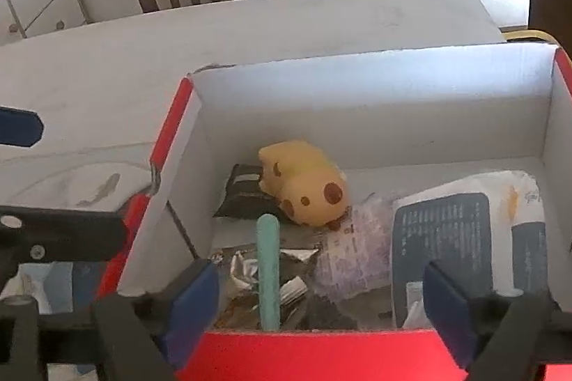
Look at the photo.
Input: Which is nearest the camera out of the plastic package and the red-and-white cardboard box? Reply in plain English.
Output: Checking the plastic package against the red-and-white cardboard box, the one with less depth is the plastic package.
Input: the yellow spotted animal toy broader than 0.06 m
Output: No
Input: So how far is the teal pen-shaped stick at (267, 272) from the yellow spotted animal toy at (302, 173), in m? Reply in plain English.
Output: The actual distance between the teal pen-shaped stick and the yellow spotted animal toy is close to 0.069 m.
